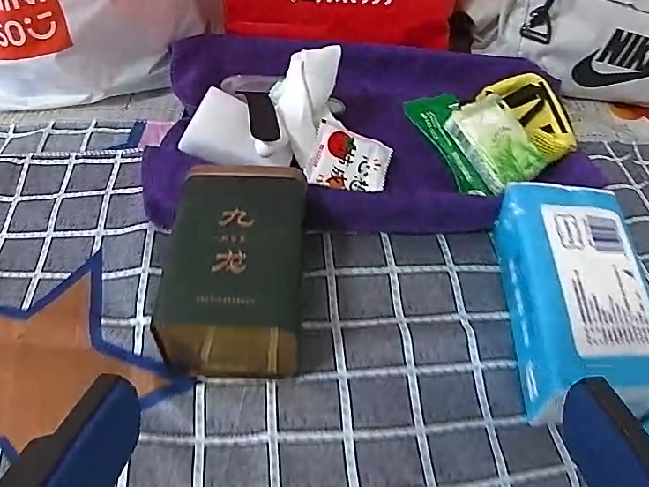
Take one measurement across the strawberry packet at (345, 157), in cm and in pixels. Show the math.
Physical size ≈ 5.5 cm
Edge pixels: (318, 149), (387, 170)
Size in the image = √((387 − 318)² + (170 − 149)²) = 72 px
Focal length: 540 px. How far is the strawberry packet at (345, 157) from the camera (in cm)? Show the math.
Depth = focal length × physical size / size in the image = 540 × 5.5 / 72 = 41.2 cm
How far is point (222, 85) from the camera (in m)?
0.476
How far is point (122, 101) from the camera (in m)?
0.471
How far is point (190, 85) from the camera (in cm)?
43.7
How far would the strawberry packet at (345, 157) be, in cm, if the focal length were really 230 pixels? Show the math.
Depth = focal length × physical size / size in the image = 230 × 5.5 / 72 = 17.6 cm
